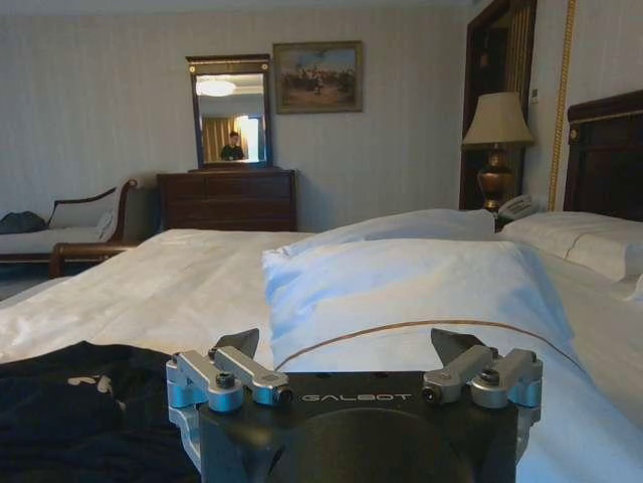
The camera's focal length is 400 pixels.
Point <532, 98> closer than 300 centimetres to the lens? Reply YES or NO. YES
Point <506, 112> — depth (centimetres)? 229.3 centimetres
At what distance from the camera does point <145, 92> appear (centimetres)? 352.1 centimetres
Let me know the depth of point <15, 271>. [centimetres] 356.3 centimetres
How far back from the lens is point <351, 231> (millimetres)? 803 millimetres
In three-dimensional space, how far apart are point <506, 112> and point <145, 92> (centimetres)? 298.9 centimetres
